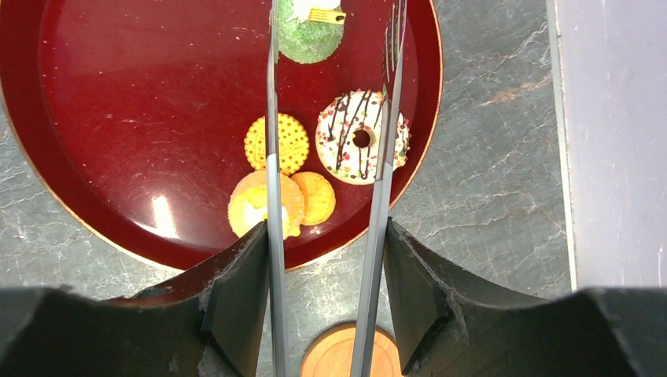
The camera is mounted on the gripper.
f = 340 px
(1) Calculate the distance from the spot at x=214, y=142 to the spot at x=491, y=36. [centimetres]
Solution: Somewhere around 24.2 centimetres.
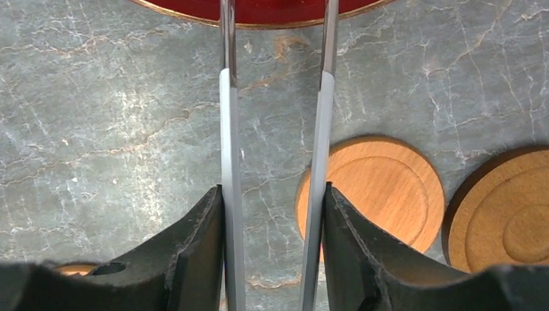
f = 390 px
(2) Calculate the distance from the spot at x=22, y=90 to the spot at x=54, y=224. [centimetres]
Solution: Somewhere around 8.5 centimetres.
